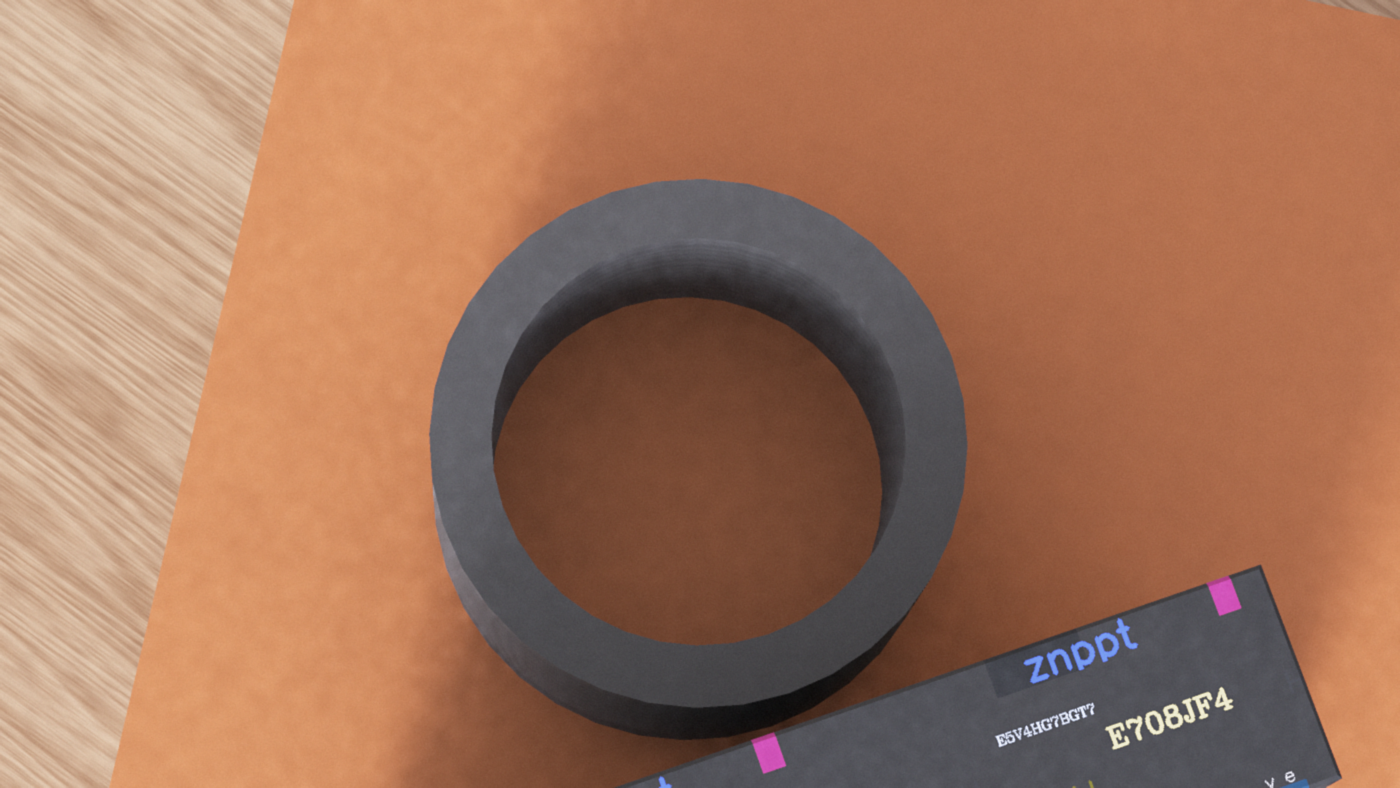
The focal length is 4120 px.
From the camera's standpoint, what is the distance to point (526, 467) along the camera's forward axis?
80.0 centimetres

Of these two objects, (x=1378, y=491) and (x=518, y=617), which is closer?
(x=518, y=617)

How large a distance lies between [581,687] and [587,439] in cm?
6.6

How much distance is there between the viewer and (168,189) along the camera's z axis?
1275 millimetres

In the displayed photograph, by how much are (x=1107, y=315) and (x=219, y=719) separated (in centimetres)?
19.1

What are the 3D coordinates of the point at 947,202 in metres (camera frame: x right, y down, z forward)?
(0.049, -0.038, 0.815)

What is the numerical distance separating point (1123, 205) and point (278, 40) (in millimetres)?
522

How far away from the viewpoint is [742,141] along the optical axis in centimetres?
81.6

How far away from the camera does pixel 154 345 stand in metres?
1.264

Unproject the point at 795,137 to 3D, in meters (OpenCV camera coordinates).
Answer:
(0.019, -0.051, 0.816)

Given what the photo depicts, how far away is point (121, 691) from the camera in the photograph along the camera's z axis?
124.2cm

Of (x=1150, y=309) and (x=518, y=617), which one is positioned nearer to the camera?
(x=518, y=617)

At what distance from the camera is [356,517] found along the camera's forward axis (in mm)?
796

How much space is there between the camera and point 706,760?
70.4 cm

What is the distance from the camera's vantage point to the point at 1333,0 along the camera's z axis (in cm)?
130.6

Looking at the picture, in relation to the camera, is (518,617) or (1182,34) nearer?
(518,617)

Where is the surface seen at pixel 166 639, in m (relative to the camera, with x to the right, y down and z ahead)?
(-0.102, 0.047, 0.790)

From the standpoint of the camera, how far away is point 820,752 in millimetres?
705

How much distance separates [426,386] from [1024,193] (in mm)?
124

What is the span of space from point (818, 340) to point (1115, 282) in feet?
0.201

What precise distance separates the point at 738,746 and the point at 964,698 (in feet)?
0.131
